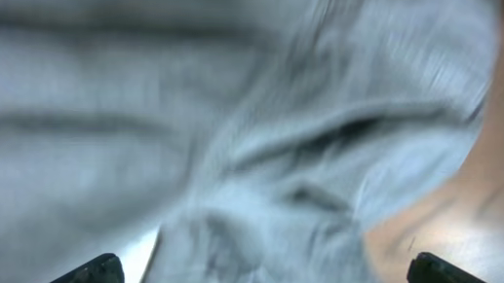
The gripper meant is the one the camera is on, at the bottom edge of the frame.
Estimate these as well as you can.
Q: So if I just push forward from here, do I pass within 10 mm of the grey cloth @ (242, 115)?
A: no
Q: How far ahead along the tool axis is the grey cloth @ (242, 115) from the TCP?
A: ~19.0 cm
